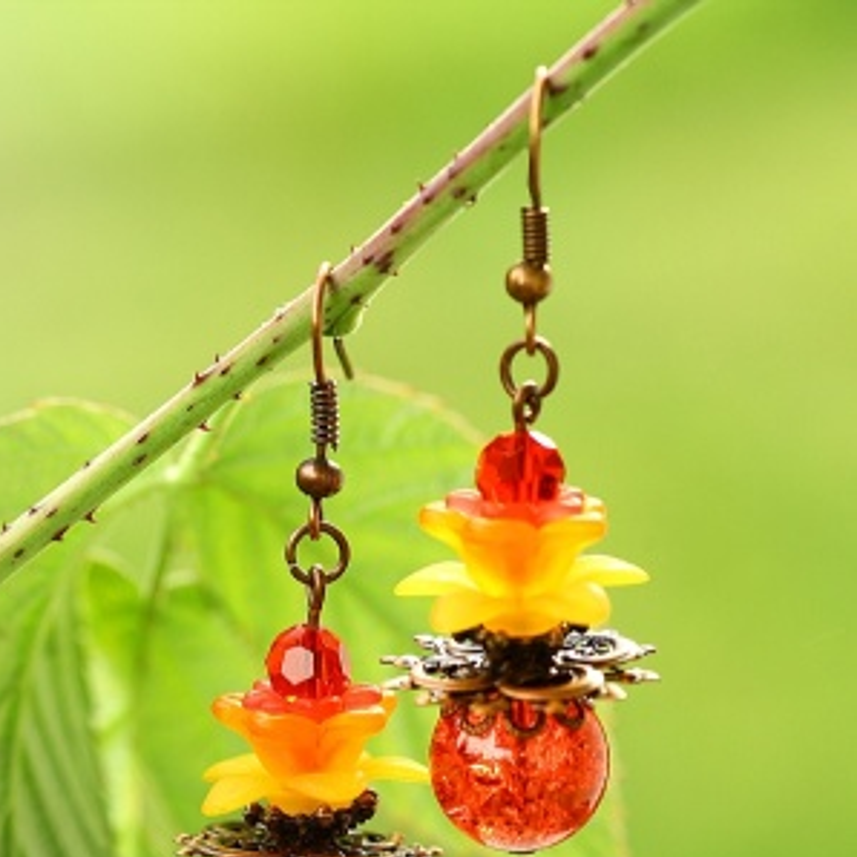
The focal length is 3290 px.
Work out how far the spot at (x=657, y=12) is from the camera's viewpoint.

197 millimetres

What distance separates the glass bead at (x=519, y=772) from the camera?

218 millimetres

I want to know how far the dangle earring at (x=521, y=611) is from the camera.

216 millimetres

